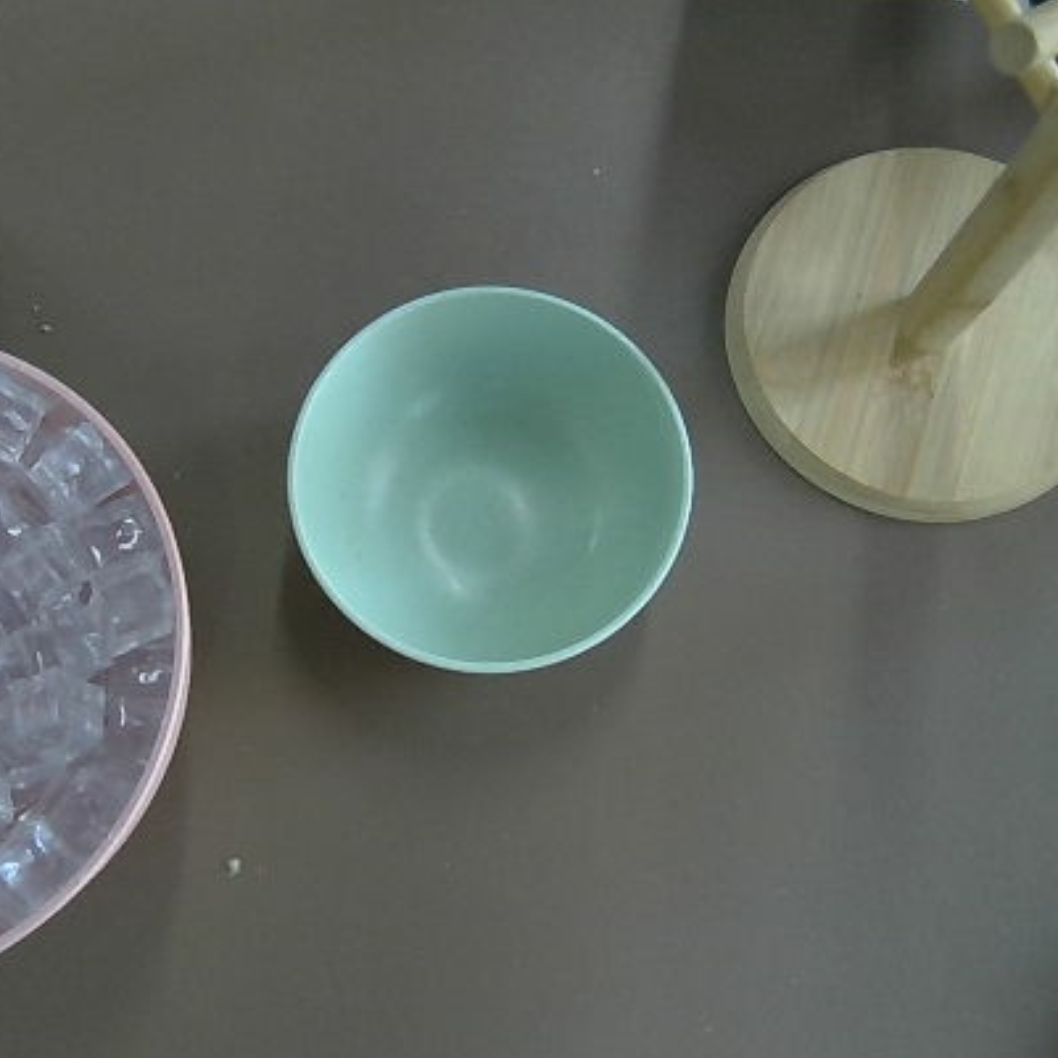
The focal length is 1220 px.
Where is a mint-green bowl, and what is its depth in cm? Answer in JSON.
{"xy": [489, 463], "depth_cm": 45.2}
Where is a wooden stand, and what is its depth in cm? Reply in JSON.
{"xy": [924, 299], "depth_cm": 43.5}
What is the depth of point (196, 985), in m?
0.426
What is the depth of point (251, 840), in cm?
43.7
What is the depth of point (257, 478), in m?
0.467
